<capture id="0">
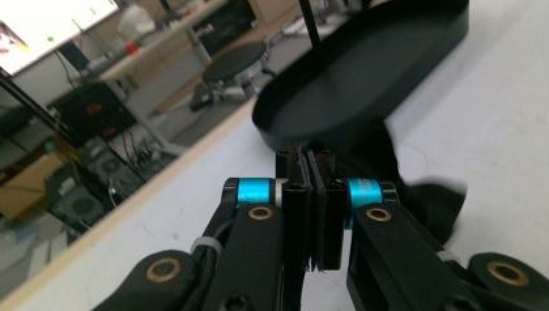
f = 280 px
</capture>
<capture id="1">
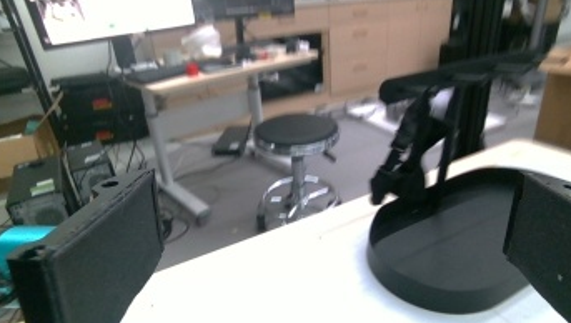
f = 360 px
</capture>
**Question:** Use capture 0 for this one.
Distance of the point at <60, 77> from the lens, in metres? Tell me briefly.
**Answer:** Roughly 2.41 meters from the viewpoint.

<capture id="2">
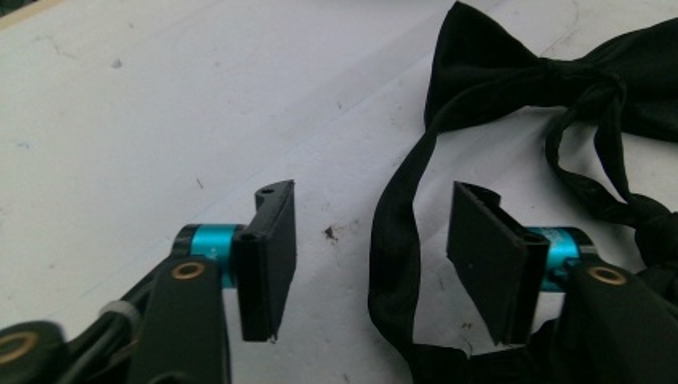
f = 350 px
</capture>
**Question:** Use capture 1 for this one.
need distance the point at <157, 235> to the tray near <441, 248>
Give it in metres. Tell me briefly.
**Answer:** Around 0.38 meters, point to point.

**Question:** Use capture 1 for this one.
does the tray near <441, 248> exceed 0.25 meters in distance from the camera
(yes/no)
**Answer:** yes

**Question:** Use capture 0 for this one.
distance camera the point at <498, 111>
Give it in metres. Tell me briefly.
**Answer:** 0.22 meters from the camera.

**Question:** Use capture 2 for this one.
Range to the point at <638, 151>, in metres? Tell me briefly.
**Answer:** Roughly 0.12 meters from the viewpoint.

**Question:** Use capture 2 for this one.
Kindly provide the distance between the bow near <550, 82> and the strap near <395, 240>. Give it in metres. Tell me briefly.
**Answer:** Estimated: 0.08 meters.

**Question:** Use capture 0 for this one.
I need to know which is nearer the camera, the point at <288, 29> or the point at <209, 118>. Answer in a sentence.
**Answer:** Pretty sure it's the point at <209, 118>.

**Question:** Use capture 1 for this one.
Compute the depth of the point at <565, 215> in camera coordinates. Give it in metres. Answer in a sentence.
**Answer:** I'd say 0.07 meters.

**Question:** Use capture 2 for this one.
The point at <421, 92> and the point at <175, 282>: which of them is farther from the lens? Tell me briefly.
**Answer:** The point at <421, 92>, I'd say.

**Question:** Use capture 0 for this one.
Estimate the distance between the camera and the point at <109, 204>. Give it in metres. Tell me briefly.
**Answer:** About 1.33 meters from the camera.

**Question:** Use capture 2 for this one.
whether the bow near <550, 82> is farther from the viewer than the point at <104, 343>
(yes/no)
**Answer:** yes

